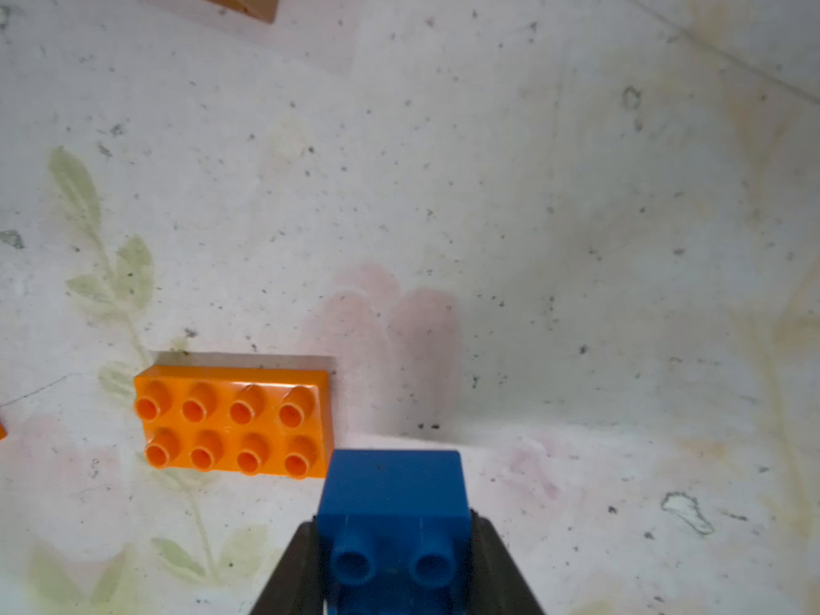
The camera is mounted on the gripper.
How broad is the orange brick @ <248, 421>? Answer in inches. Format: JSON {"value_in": 1.3}
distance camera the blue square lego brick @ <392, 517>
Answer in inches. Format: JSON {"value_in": 3.3}
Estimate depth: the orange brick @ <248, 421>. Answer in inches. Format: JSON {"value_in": 5.0}
